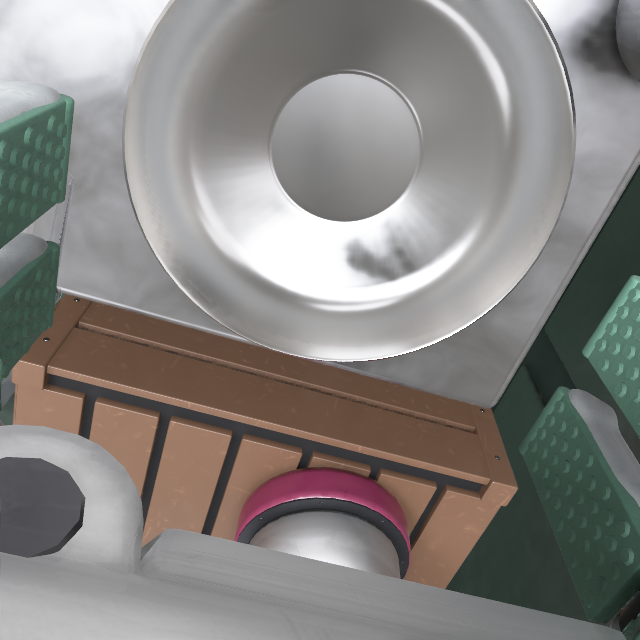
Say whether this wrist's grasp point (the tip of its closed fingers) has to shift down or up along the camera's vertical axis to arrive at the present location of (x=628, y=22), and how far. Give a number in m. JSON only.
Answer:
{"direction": "up", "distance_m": 0.152}

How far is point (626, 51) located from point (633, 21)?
0.069 ft

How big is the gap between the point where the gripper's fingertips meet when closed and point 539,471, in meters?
0.06

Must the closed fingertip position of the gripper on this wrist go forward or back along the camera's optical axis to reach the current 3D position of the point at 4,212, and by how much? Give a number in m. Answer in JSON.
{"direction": "back", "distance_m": 0.034}

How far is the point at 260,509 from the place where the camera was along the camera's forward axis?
0.58m

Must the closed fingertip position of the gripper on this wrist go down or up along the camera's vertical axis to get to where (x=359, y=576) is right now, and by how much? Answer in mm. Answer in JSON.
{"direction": "down", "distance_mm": 24}

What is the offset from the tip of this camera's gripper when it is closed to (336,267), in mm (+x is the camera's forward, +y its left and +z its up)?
(273, -9, 30)

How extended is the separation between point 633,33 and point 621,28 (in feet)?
0.06

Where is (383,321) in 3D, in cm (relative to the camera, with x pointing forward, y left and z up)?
(39.7, -4.2, -0.1)

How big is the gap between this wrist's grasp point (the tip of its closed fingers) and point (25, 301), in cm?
6.0

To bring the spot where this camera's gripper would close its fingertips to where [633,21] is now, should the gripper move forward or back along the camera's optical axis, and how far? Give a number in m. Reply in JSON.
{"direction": "forward", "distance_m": 0.183}

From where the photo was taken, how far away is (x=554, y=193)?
33.1 centimetres

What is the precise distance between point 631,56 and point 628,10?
2.3cm

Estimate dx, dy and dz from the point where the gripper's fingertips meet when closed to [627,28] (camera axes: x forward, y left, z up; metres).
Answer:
(0.192, -0.161, 0.150)

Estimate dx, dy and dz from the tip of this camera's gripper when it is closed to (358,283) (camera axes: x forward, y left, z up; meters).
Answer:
(0.275, -0.023, 0.020)

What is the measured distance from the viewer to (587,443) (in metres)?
0.12

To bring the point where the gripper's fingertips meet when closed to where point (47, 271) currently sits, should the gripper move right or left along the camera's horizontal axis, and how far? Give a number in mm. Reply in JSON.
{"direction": "left", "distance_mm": 57}

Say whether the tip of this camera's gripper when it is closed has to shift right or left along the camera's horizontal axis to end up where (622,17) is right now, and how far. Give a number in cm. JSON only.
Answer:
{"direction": "right", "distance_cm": 16.1}

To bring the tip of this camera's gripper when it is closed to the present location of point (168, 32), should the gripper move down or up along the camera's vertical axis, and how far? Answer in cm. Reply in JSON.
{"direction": "up", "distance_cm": 13.6}

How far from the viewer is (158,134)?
33.7 cm
